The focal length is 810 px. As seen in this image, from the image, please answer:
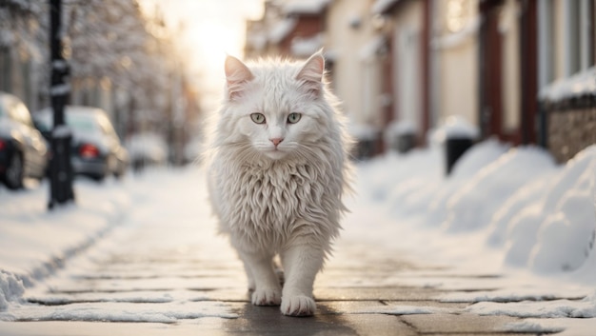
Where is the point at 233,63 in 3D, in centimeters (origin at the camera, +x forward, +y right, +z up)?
(525, -41, 68)

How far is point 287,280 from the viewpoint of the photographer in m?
5.15

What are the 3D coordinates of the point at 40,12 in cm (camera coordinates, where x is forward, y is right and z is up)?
(1088, -344, 207)

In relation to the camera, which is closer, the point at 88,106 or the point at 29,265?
the point at 29,265

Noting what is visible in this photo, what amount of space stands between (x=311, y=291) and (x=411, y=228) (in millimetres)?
5966

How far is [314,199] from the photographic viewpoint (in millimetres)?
5285

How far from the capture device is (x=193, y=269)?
7312 mm

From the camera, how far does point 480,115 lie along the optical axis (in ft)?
48.4

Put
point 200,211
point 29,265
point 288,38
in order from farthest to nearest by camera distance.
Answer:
point 288,38
point 200,211
point 29,265

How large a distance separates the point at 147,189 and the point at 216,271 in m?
16.0

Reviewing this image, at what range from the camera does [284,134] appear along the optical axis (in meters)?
4.93

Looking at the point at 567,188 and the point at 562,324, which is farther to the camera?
the point at 567,188

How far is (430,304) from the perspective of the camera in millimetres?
5363

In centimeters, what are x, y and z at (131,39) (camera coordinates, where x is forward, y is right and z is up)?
(1739, -355, 274)

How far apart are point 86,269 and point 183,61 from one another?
4951 centimetres

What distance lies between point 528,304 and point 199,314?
208 cm

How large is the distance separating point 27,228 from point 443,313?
5.21 m

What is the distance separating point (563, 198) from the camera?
674 centimetres

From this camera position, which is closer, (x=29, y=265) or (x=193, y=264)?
(x=29, y=265)

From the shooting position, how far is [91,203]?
1328cm

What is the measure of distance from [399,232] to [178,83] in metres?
47.1

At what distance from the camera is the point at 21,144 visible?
14.4 meters

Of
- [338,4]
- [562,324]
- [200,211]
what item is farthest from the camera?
[338,4]
